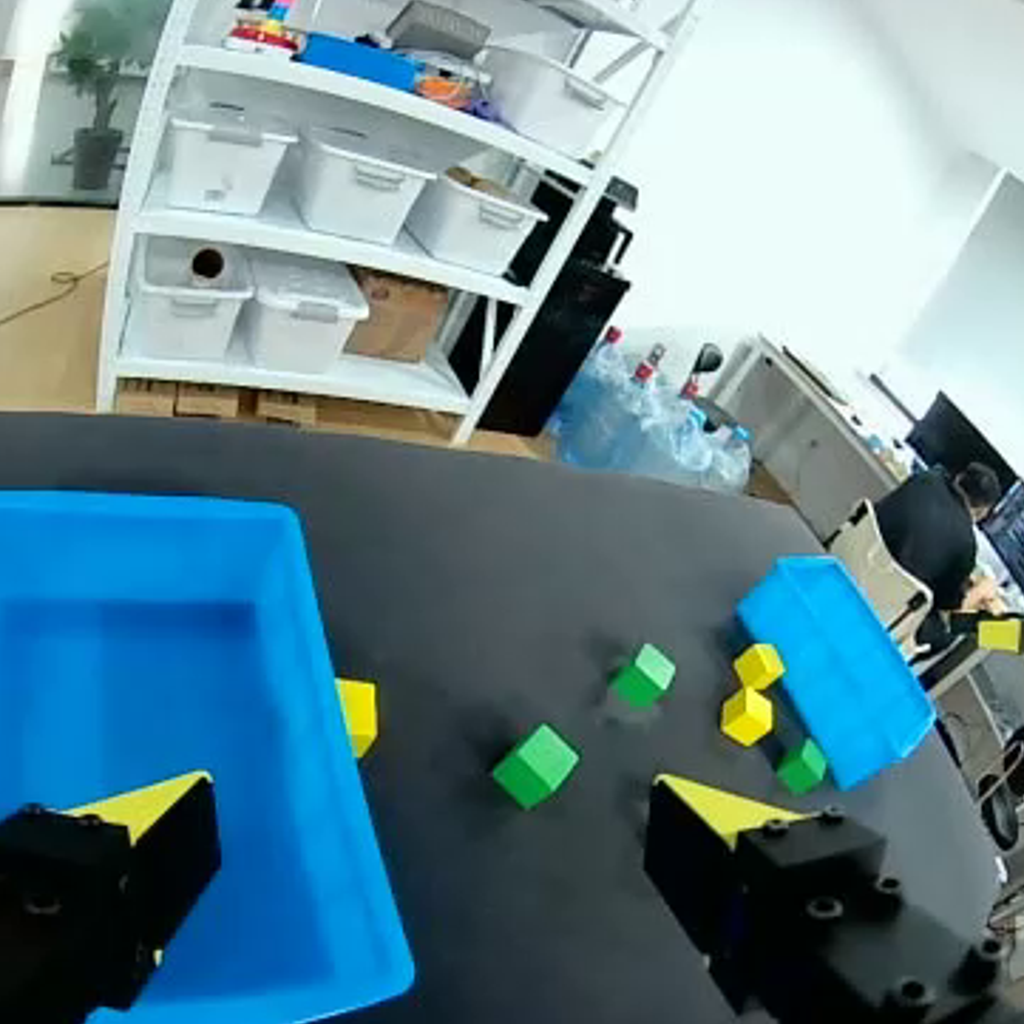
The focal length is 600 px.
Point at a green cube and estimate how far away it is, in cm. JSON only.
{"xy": [537, 764], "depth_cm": 30.2}
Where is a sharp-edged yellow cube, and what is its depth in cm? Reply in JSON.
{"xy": [361, 696], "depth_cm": 29.4}
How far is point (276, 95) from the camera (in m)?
1.274
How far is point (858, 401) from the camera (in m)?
2.380
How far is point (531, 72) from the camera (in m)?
1.087
